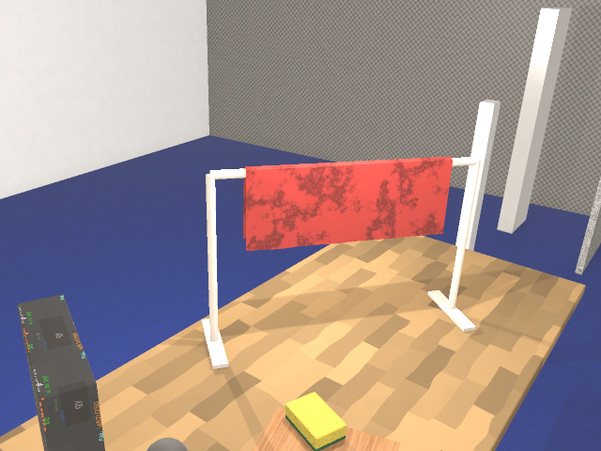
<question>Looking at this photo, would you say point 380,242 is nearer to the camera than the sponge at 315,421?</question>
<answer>No</answer>
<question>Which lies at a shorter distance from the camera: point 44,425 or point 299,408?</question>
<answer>point 44,425</answer>
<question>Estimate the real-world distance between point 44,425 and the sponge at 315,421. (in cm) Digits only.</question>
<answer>46.1</answer>
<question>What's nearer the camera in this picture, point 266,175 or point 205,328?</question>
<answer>point 266,175</answer>
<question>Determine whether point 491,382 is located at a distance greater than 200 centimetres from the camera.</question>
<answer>No</answer>
